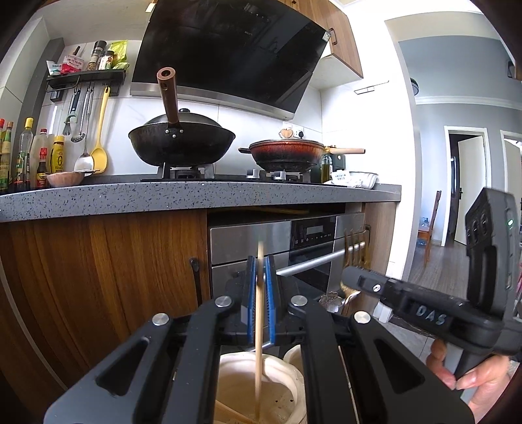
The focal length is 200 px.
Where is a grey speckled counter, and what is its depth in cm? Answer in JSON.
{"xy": [195, 195], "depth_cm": 30.9}
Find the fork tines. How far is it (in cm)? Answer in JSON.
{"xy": [359, 256], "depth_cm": 70.8}
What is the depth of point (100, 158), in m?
0.61
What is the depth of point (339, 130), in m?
1.20
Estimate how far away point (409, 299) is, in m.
0.09
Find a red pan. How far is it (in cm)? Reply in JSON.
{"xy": [287, 153], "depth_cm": 71.6}
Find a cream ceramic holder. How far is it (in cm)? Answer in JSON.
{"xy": [287, 378], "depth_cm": 11.1}
